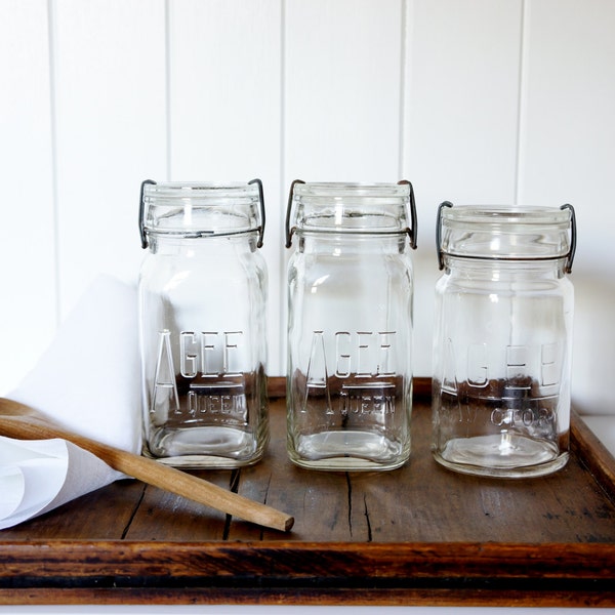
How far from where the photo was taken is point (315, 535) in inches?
24.8

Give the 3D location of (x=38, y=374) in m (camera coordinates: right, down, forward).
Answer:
(-0.26, 0.06, 0.84)

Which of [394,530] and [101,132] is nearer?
[394,530]

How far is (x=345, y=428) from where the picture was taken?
826 mm

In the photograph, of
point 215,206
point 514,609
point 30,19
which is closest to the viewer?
point 514,609

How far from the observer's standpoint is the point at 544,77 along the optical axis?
3.16 feet

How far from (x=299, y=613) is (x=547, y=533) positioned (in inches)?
7.6

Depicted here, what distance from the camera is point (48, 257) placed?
998 millimetres

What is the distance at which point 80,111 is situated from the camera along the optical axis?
97 centimetres

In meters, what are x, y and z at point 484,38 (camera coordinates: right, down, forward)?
(0.19, -0.30, 0.96)

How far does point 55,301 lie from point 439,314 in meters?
0.45

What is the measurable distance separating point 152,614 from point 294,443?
9.7 inches

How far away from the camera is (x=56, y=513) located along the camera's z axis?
0.68 m

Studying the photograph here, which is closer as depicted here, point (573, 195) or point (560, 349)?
point (560, 349)

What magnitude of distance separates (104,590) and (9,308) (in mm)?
495

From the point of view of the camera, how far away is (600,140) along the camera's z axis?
976 mm

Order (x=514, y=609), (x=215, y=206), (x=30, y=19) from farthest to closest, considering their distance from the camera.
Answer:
(x=30, y=19)
(x=215, y=206)
(x=514, y=609)

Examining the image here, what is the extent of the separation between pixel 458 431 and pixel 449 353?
0.07 metres

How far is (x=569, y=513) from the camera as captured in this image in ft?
2.24

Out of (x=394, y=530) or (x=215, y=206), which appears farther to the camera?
(x=215, y=206)

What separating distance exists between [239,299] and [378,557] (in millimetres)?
307

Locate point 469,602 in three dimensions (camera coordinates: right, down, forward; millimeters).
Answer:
(110, 200, 591)

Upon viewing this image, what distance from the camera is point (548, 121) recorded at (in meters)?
0.97
